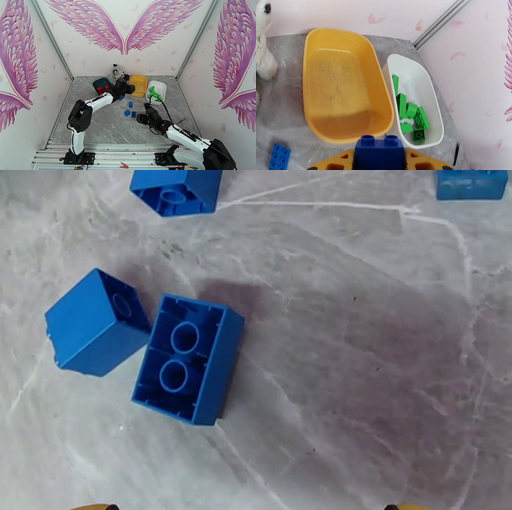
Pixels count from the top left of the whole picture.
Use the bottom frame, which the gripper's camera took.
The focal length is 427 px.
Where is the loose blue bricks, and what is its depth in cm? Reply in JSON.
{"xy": [187, 357], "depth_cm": 17.1}
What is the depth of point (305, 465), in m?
0.16
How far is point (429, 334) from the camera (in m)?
0.15
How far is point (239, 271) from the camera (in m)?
0.19
